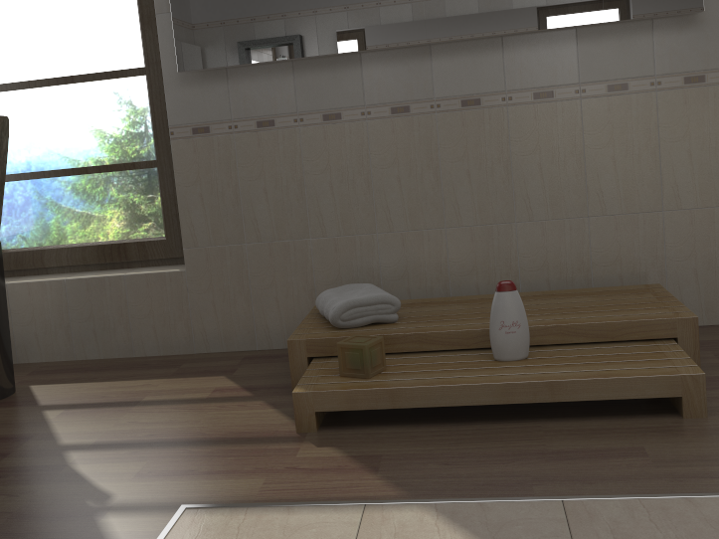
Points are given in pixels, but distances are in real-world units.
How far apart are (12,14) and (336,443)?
9.07ft

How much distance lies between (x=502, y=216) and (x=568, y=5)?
913 millimetres

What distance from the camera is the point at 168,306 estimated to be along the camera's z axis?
4.12 metres

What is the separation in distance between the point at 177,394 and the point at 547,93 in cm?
198

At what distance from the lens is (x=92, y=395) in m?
3.59

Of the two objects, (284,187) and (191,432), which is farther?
(284,187)

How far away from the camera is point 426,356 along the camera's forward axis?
10.5 ft

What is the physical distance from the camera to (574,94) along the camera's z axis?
147 inches

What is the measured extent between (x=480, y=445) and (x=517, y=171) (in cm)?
151

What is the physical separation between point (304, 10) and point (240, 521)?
2272 mm

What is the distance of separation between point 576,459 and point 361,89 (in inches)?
77.1

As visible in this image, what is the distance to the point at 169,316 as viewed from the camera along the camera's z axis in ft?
13.5

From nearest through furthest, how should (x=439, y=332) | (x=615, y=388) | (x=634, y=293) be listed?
(x=615, y=388)
(x=439, y=332)
(x=634, y=293)

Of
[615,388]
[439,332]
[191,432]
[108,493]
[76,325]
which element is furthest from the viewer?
[76,325]

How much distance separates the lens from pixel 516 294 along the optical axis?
9.92 ft

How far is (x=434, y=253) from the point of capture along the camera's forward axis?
393 cm

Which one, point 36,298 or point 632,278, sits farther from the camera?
point 36,298

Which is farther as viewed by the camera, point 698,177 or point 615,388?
point 698,177

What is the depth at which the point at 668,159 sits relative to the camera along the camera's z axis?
3.74m

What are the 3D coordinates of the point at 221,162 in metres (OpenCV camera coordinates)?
(-0.63, -0.49, 3.97)

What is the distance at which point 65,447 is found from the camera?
9.79 ft

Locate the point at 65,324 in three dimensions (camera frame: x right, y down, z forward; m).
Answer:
(-1.42, 0.27, 4.20)

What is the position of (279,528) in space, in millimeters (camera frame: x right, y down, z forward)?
(-201, 651, 2239)
